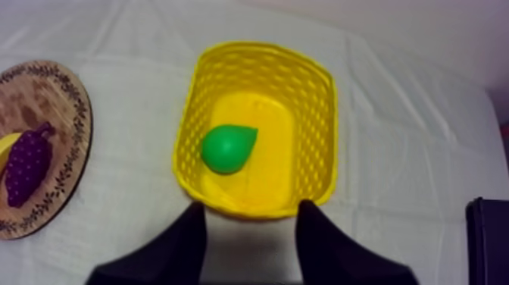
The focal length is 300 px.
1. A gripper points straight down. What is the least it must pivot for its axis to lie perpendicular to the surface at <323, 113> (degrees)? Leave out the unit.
75
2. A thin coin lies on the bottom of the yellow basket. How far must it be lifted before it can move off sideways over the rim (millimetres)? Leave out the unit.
99
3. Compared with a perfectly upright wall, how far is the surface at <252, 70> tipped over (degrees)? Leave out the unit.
5
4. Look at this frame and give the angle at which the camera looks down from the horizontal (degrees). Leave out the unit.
65
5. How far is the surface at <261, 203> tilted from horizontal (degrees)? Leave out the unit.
0
